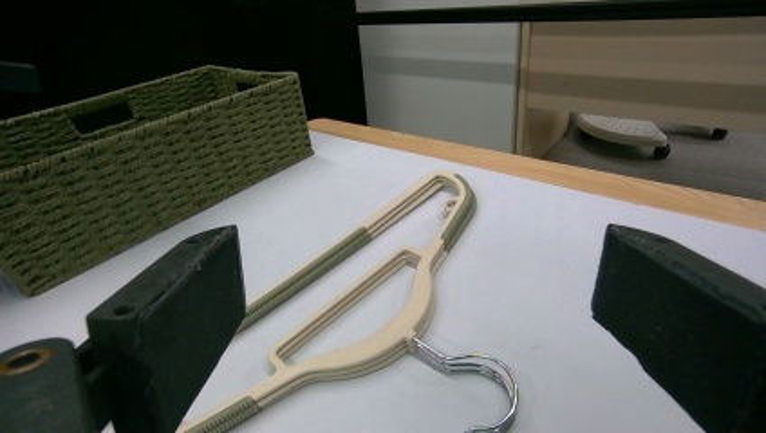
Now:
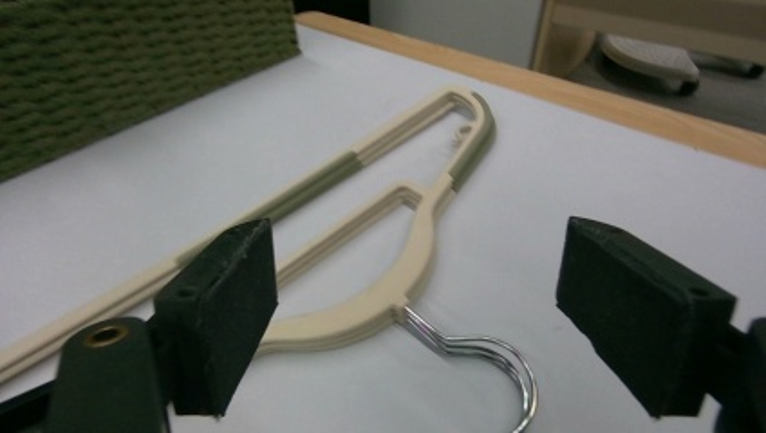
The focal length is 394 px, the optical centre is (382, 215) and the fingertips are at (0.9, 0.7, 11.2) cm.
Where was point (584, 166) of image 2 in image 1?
[549, 225]
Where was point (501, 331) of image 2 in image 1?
[490, 351]
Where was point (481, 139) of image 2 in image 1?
[465, 210]
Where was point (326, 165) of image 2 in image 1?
[342, 239]
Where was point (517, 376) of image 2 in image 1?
[502, 380]
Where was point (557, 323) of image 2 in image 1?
[535, 343]
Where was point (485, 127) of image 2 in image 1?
[467, 200]
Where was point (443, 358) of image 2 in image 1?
[447, 376]
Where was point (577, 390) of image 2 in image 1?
[551, 389]
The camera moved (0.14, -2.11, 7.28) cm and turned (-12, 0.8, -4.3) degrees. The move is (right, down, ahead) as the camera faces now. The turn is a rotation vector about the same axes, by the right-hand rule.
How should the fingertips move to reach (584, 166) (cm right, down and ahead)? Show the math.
Same point in image 1: (549, 225)
Lens distortion: small
With the camera's turn undone = (549, 225) rotated by (12, -0.8, 4.3) degrees = (547, 154)
Parallax in x = 547 - 584 = -37 px
Pixels from centre = 547 - 382 = 165 px
Depth = (focal length × move right - pixels from centre × move ahead) / parallax = (394 × 0.14 - 165 × 7.28) / (-37) = (55.16 - 1201.2) / (-37) = -1146.04 / (-37) = 31.0 cm
Right of the camera = (x - centre x) × depth / focal length = (584 - 382) × 31.0 / 394 = 15.9 cm
Down from the camera = (y - centre y) × depth / focal length = (166 - 215) × 31.0 / 394 = -3.9 cm
From the fingertips = (right, down, depth) - fingertips = (15.9, -3.9, 31.0) - (0.9, 0.7, 11.2) = (15.0, -4.6, 19.8) cm
If I closed now, would that point be between the fingertips? no
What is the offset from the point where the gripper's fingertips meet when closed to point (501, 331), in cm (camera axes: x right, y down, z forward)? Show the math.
Same point in image 1: (490, 351)
Lens distortion: small
With the camera's turn undone = (490, 351) rotated by (12, -0.8, 4.3) degrees = (472, 270)
Parallax in y = 270 - 331 = -61 px
Pixels from centre = 270 - 215 = 55 px
Depth = (focal length × move down - pixels from centre × move ahead) / parallax = (394 × (-2.11) - 55 × 7.28) / (-61) = (-831.34 - 400.4) / (-61) = -1231.74 / (-61) = 20.2 cm
Right of the camera = (x - centre x) × depth / focal length = (501 - 382) × 20.2 / 394 = 6.1 cm
Down from the camera = (y - centre y) × depth / focal length = (331 - 215) × 20.2 / 394 = 5.9 cm
From the fingertips = (right, down, depth) - fingertips = (6.1, 5.9, 20.2) - (0.9, 0.7, 11.2) = (5.2, 5.2, 9.0) cm
If I closed now, would that point be between the fingertips? no
